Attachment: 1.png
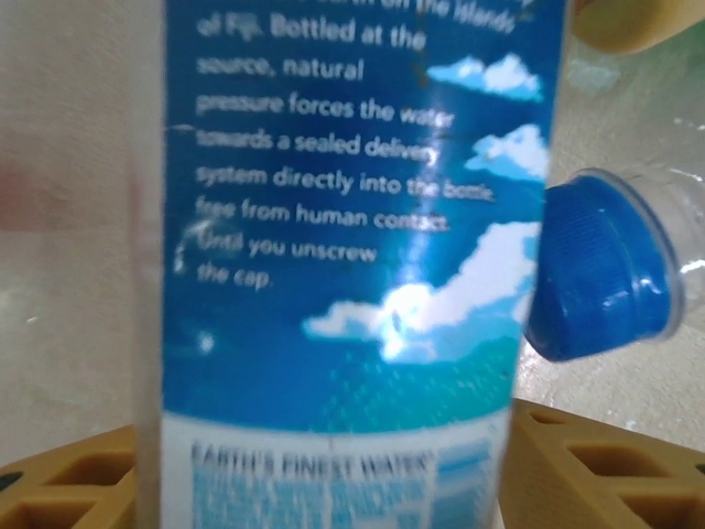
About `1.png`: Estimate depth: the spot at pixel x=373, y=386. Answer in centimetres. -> 4 cm
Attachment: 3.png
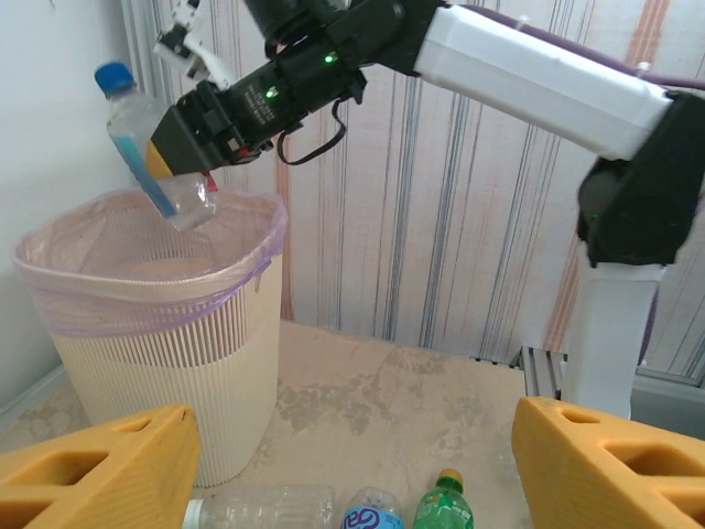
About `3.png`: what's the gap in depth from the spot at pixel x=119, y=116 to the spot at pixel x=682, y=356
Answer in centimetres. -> 33 cm
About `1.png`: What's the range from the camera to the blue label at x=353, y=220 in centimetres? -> 4 cm
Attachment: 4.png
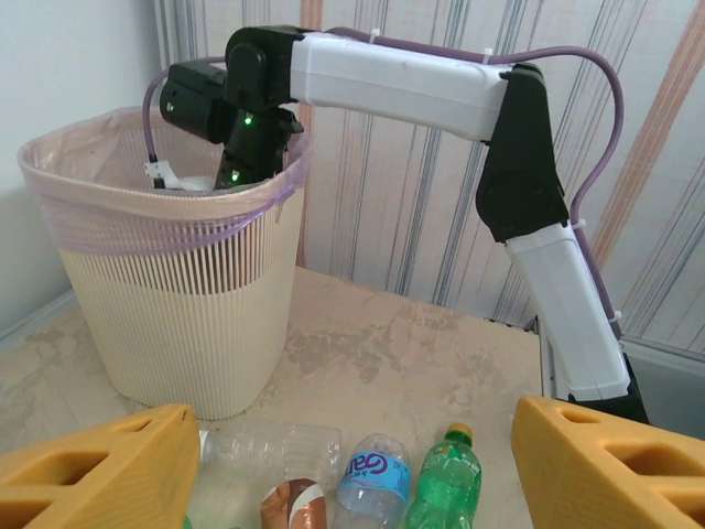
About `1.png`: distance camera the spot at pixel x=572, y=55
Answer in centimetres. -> 9 cm
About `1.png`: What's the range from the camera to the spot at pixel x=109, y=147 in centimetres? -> 9 cm
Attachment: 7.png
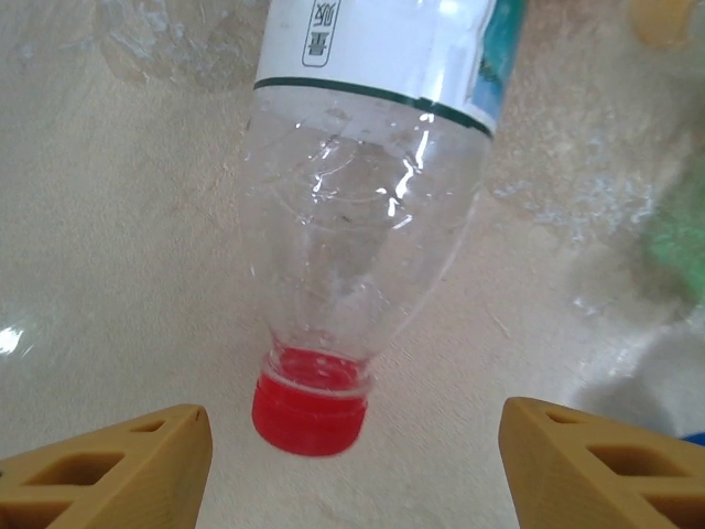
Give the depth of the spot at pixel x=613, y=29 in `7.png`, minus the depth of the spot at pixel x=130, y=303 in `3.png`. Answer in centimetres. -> -23 cm
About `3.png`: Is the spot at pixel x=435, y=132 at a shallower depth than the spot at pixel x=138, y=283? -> no
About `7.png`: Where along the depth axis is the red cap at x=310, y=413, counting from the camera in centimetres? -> 11 cm
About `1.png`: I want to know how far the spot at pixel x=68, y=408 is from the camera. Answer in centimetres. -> 10 cm
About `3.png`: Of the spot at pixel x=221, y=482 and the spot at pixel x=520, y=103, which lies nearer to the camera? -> the spot at pixel x=520, y=103
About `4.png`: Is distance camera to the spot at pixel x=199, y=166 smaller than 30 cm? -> no
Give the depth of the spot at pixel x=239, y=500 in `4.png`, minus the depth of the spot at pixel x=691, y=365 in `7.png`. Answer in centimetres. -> 29 cm
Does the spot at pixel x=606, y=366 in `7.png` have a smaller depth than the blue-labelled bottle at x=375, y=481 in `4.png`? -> yes
